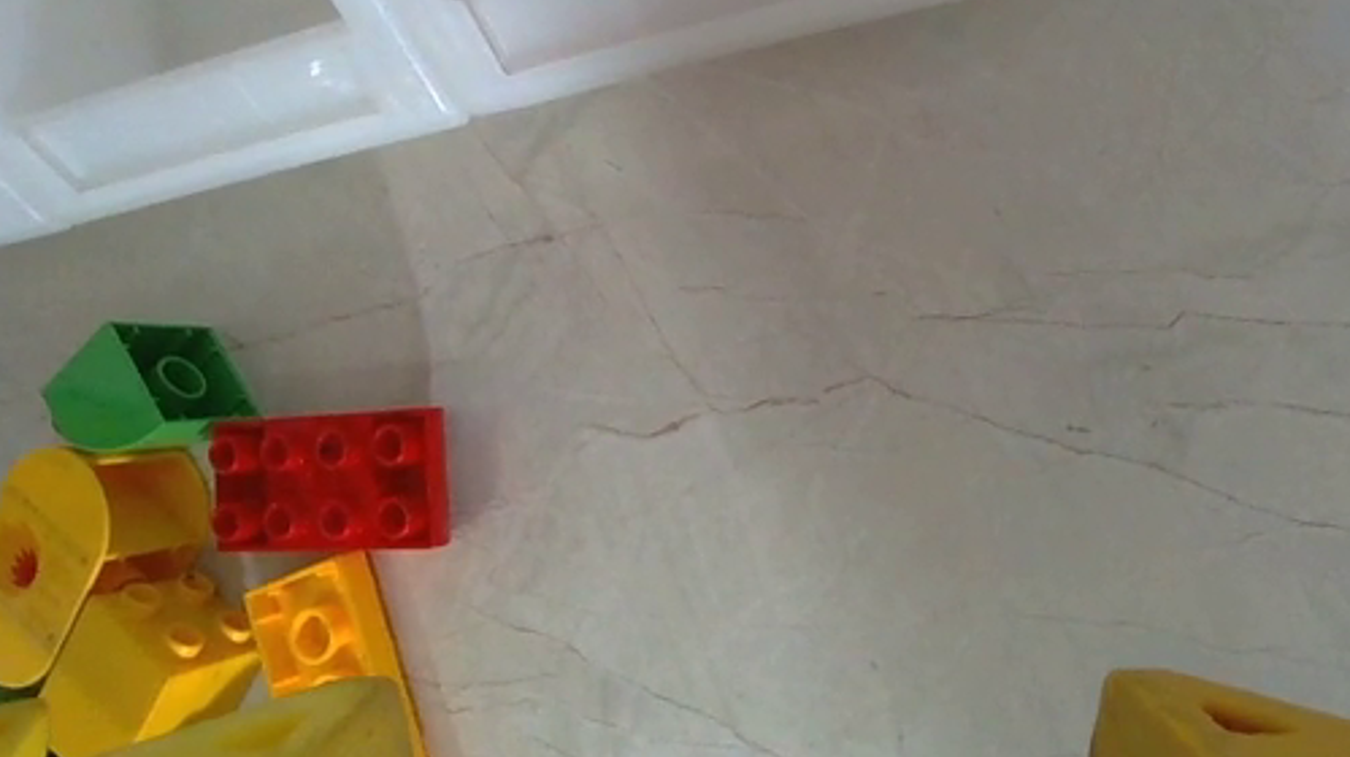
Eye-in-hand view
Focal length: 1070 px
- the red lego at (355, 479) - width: 30 mm
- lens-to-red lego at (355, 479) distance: 242 mm
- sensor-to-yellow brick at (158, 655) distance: 249 mm
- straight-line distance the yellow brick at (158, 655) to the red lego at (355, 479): 66 mm
